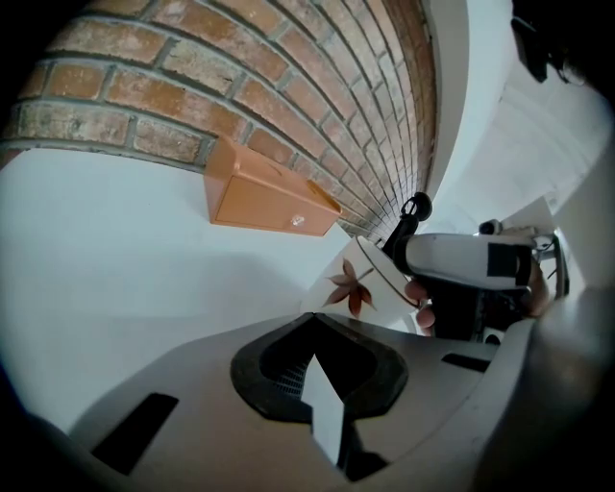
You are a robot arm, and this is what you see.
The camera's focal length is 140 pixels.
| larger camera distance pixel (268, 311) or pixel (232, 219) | pixel (232, 219) |
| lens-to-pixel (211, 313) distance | 91 millimetres |
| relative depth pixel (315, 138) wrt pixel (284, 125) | 57 millimetres |
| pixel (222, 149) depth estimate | 156 millimetres |
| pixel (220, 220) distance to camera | 156 millimetres |
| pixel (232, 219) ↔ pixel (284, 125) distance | 214 millimetres |
